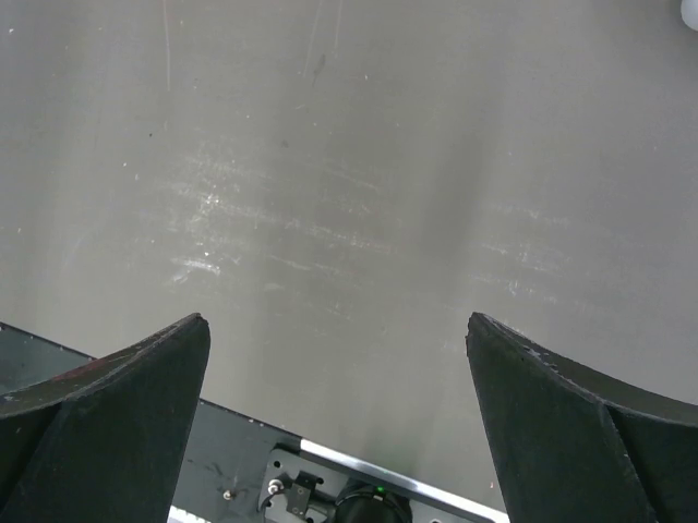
point <659, 467> depth	2.3 inches.
point <398, 318> range from camera	13.4 inches.
point <257, 160> vs point <518, 82> depth delta	2.1 inches.
point <480, 219>/point <567, 433> farther from lens	Point <480, 219>.
point <518, 82> ↔ point <659, 467> distance	11.6 inches.
